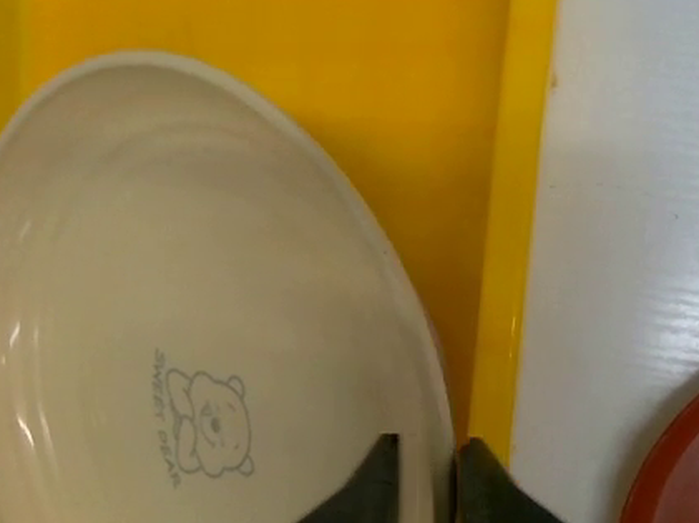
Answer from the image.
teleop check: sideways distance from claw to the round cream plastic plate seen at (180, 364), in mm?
78 mm to the left to line up with the round cream plastic plate seen at (180, 364).
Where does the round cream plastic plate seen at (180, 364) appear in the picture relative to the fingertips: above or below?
The round cream plastic plate seen at (180, 364) appears above the fingertips in the picture.
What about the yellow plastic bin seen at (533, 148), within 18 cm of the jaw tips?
yes
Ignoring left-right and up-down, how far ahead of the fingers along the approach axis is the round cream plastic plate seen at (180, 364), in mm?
49 mm along the approach axis.
